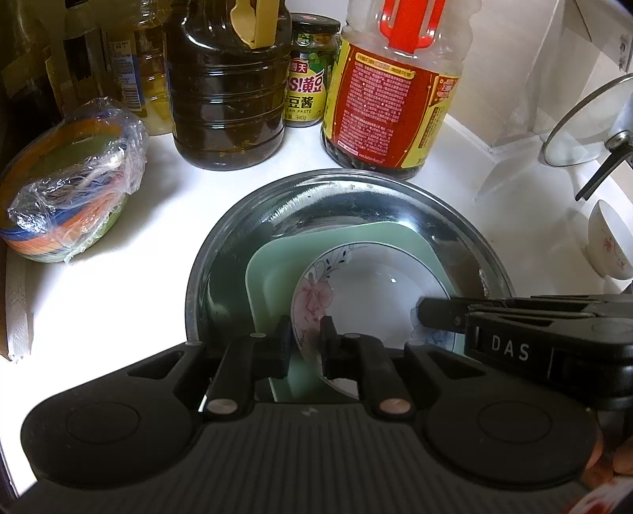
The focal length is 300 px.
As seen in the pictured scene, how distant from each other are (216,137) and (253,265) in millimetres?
124

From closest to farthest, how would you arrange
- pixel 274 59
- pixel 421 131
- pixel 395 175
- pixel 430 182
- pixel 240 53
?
pixel 240 53, pixel 274 59, pixel 421 131, pixel 395 175, pixel 430 182

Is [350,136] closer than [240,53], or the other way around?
[240,53]

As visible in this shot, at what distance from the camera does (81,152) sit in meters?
0.17

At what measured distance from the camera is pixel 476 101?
0.24 metres

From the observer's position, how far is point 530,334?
0.07m

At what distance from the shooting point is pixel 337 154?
267 mm

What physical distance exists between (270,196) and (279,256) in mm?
41

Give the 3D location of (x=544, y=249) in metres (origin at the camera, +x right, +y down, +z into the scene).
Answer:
(0.273, -0.001, 0.262)

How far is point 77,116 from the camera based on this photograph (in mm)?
182

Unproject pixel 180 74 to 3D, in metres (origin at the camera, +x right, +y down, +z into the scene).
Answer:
(-0.099, -0.135, 0.183)

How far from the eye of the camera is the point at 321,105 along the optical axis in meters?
0.29

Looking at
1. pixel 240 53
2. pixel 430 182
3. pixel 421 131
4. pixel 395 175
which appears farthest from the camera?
pixel 430 182

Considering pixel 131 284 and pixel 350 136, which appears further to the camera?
pixel 350 136

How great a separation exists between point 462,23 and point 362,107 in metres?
0.13

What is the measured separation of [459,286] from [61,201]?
26.8cm

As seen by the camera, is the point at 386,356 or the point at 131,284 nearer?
the point at 386,356

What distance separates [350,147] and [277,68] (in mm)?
95

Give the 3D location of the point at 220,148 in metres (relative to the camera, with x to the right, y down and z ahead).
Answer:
(-0.077, -0.089, 0.239)

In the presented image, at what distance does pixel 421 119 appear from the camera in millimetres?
213

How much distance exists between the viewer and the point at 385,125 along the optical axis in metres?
0.22

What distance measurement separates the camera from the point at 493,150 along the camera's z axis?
25.2 centimetres

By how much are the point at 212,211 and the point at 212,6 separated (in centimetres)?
16.3
